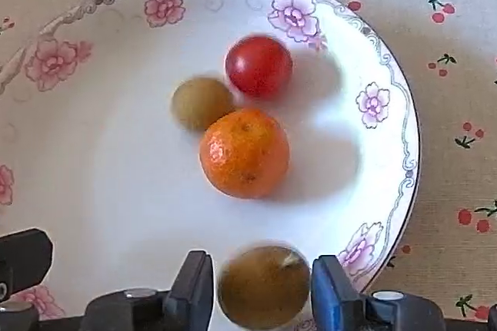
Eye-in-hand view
sensor-to-orange at (243, 153) distance (centimeters) ... 21.0
grip width for the orange at (243, 153) (centimeters) ... 3.4
object width the cherry tomato at (260, 63) (centimeters) ... 2.6
